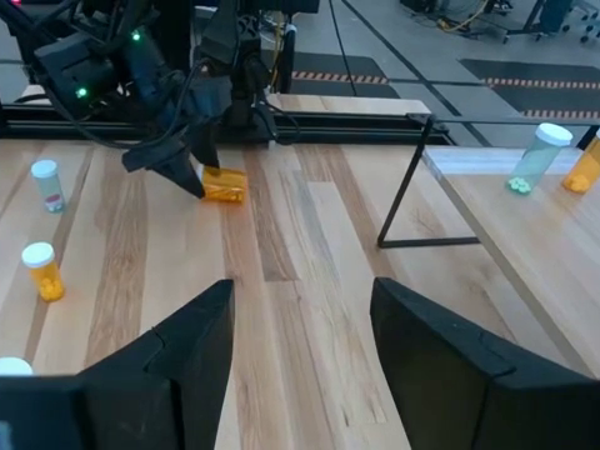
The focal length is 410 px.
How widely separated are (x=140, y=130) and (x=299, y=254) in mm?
329

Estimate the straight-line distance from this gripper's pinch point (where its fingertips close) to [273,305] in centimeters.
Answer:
33.1

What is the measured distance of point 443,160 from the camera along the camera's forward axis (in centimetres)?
41.8

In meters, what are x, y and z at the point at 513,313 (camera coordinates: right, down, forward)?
(0.243, 0.101, 0.484)

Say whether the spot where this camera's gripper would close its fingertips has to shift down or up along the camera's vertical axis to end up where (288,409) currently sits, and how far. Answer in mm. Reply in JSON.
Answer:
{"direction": "down", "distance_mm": 143}

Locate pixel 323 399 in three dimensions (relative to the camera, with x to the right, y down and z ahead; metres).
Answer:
(0.020, 0.157, 0.367)

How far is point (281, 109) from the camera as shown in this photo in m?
0.752

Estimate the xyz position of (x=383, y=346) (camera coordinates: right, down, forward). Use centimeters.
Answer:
(1.9, 2.9, 9.7)

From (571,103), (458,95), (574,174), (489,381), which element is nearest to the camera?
(489,381)

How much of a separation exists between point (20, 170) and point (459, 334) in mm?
613

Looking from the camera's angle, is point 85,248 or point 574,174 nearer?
point 574,174

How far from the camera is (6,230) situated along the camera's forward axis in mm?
442

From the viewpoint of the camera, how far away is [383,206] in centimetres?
59.3

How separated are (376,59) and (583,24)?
310.0 centimetres

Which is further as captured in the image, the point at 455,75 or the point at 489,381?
the point at 455,75

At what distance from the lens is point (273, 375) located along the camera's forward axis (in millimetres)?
375

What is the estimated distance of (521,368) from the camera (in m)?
0.063

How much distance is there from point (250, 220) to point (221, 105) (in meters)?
0.148

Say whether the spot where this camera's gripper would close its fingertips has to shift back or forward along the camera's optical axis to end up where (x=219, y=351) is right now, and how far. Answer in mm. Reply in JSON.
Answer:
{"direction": "back", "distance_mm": 26}

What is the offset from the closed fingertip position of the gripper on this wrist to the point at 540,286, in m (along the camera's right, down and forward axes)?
(0.172, 0.026, 0.198)

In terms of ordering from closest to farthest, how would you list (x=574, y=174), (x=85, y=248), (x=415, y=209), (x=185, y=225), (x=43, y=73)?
(x=43, y=73), (x=574, y=174), (x=85, y=248), (x=185, y=225), (x=415, y=209)

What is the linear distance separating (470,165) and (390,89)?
8.945 feet

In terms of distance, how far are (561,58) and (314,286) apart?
182.81 inches

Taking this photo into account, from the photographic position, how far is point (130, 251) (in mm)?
451

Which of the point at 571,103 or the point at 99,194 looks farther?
the point at 571,103

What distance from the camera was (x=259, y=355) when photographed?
0.387 meters

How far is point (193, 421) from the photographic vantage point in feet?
0.222
